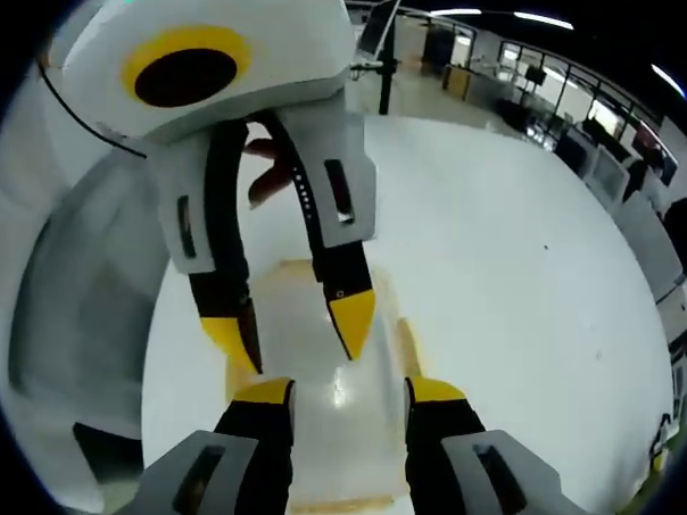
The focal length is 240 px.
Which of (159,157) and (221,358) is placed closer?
(159,157)

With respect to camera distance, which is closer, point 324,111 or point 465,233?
point 324,111

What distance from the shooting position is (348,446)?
158mm

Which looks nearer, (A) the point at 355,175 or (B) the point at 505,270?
(A) the point at 355,175

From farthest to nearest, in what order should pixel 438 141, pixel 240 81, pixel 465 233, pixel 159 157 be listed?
pixel 438 141 → pixel 465 233 → pixel 159 157 → pixel 240 81

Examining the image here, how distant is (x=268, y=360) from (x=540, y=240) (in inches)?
17.79

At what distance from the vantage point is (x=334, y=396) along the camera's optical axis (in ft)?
0.611

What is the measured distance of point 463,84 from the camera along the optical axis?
3.188 metres

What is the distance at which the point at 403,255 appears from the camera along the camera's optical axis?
28.3 centimetres

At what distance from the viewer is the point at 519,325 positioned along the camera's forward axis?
0.227m

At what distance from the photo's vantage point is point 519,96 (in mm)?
2797

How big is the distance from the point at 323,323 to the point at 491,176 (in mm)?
457

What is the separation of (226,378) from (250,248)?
0.156 meters

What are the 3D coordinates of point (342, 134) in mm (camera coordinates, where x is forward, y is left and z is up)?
(79, 0, 44)

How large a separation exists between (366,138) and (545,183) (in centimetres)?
50.0

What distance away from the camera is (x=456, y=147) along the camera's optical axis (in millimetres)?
494

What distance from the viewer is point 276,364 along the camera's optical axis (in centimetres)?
20.1

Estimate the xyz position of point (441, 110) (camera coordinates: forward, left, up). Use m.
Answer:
(2.896, -1.451, 2.205)

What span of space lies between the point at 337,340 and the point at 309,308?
0.142ft

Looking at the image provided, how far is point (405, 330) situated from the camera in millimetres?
226

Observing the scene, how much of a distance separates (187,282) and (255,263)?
0.305 ft

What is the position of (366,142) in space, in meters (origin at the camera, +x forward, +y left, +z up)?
(0.462, -0.048, 0.240)

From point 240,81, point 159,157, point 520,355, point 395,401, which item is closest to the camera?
point 240,81
